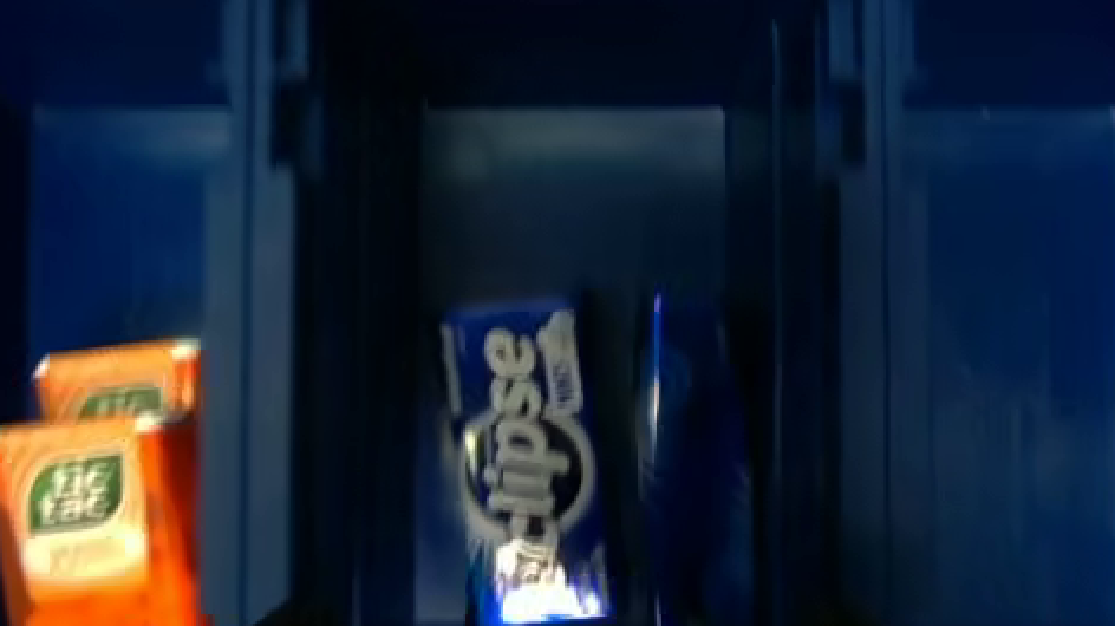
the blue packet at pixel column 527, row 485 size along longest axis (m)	0.07
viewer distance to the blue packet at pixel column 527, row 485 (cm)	17
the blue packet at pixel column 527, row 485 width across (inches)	1
